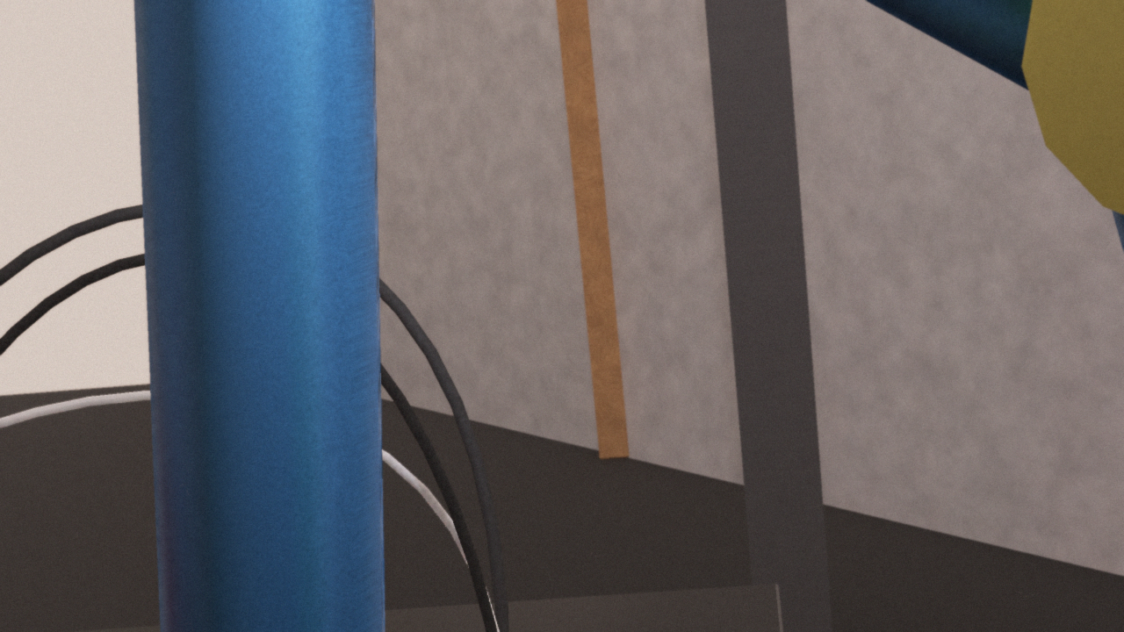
Of the two, the spot at pixel (322,52) and the spot at pixel (965,114), which one is farther back?
The spot at pixel (965,114)
Of the two, the spot at pixel (1018,126) and the spot at pixel (323,327), which one is farther back?
The spot at pixel (1018,126)
Of the two, the spot at pixel (803,404) and the spot at pixel (317,406), which one is farther back?
The spot at pixel (803,404)
Find the depth of the spot at pixel (690,549). [m] Round it.
About 3.6 m
What is the Euclidean distance between the spot at pixel (690,549) and the spot at pixel (1018,126), in m? Round it.
About 1.0 m
For the log: distance between the spot at pixel (322,52) and the spot at pixel (965,114), in m? Round it.
About 2.8 m
Roughly how far is the spot at pixel (317,406) from the spot at pixel (803,404) in the actual scene, in m? Round it.
About 2.2 m
